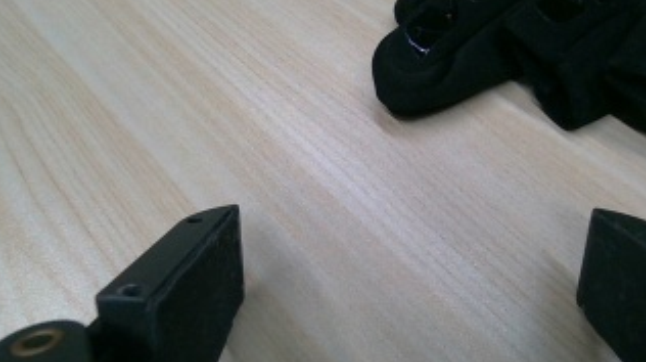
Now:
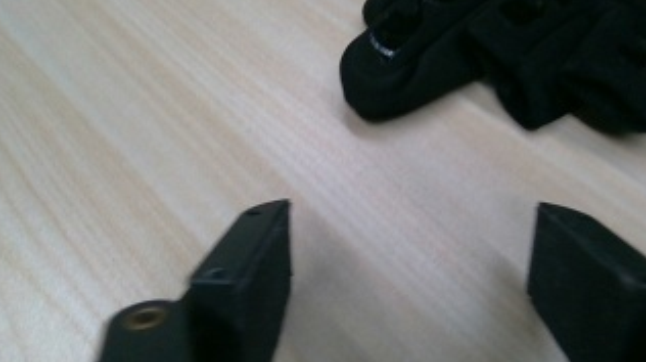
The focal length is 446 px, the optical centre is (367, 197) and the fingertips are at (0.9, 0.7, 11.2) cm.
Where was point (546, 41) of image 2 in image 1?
[588, 38]
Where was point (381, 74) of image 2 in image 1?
[415, 70]
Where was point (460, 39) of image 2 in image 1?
[497, 36]
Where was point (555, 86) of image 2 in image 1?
[597, 84]
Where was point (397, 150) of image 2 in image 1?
[431, 148]
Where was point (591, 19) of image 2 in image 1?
[635, 16]
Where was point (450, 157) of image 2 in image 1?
[486, 156]
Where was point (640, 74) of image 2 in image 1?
out of view
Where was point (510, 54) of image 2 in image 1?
[549, 51]
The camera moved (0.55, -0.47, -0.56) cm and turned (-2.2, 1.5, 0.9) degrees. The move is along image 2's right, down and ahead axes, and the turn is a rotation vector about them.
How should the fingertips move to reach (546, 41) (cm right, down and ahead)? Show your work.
Same point in image 1: (588, 38)
Lens distortion: small
With the camera's turn undone = (588, 38) rotated by (2.2, -1.5, -0.9) degrees = (574, 17)
Shift in x = 574 - 546 = 28 px
Pixels from centre = 574 - 367 = 207 px
Depth = (focal length * move right - pixels from centre * move ahead) / shift = (446 * 0.55 - 207 * (-0.56)) / 28 = (245.3 - (-115.92)) / 28 = 361.22 / 28 = 12.9 cm
Right of the camera = (x - centre x) * depth / focal length = (546 - 367) * 12.9 / 446 = 5.2 cm
Down from the camera = (y - centre y) * depth / focal length = (41 - 197) * 12.9 / 446 = -4.5 cm
Offset = (right, down, depth) - fingertips = (5.2, -4.5, 12.9) - (0.9, 0.7, 11.2) = (4.3, -5.2, 1.7) cm
Between the fingers? no
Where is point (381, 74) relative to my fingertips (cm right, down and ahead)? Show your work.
Same point in image 1: (415, 70)
Lens distortion: small
With the camera's turn undone = (415, 70) rotated by (2.2, -1.5, -0.9) degrees = (402, 51)
Shift in y = 51 - 74 = -23 px
Pixels from centre = 51 - 197 = -146 px
Depth = (focal length * move down - pixels from centre * move ahead) / shift = (446 * (-0.47) - (-146) * (-0.56)) / (-23) = (-209.62 - 81.76) / (-23) = -291.38 / (-23) = 12.7 cm
Right of the camera = (x - centre x) * depth / focal length = (381 - 367) * 12.7 / 446 = 0.4 cm
Down from the camera = (y - centre y) * depth / focal length = (74 - 197) * 12.7 / 446 = -3.5 cm
Offset = (right, down, depth) - fingertips = (0.4, -3.5, 12.7) - (0.9, 0.7, 11.2) = (-0.5, -4.2, 1.5) cm
Between the fingers? no
